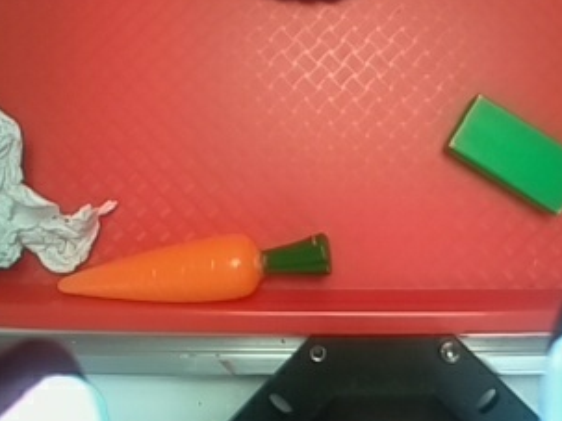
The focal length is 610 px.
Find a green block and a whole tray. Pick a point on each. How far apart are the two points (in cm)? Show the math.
Green block: at (516, 153), depth ≈ 28.1 cm
Whole tray: at (321, 106), depth ≈ 29.3 cm
Offset in the image plane ≈ 9.2 cm
Depth offset = 29.3 − 28.1 = 1.2 cm
Distance = √(offset in the image plane² + depth offset²) = √(9.2² + 1.2²) = 9.3 cm
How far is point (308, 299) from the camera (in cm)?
28.1
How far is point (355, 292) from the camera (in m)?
0.287
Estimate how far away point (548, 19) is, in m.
0.300
